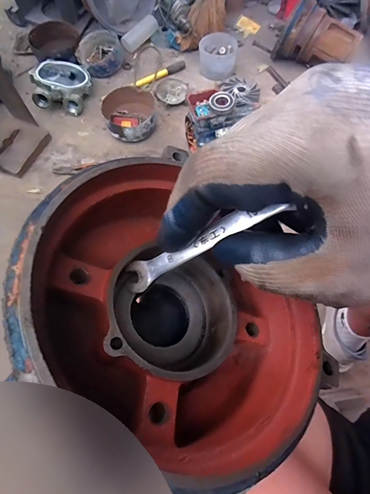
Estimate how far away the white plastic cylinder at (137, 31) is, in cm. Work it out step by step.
Edges: (123, 48), (156, 19)
Real size ≈ 18.2 cm
Apparent size = √((156 - 123)² + (48 - 19)²) = 44 px
Focal length ≈ 300 px
Depth = focal length × real size / apparent size = 300 × 18.2 / 44 = 124.1 cm
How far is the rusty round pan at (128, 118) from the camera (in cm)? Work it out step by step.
Edges: (128, 86), (128, 142)
Real size ≈ 20.4 cm
Apparent size = 142 - 86 = 56 px
Depth = focal length × real size / apparent size = 300 × 20.4 / 56 = 109.3 cm
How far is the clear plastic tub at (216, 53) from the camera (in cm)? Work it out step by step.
Edges: (218, 32), (218, 81)
Real size ≈ 19.6 cm
Apparent size = 81 - 32 = 49 px
Depth = focal length × real size / apparent size = 300 × 19.6 / 49 = 120.0 cm
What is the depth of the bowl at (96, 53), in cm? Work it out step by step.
Edges: (99, 29), (99, 78)
Real size ≈ 19.8 cm
Apparent size = 78 - 29 = 49 px
Depth = focal length × real size / apparent size = 300 × 19.8 / 49 = 121.2 cm
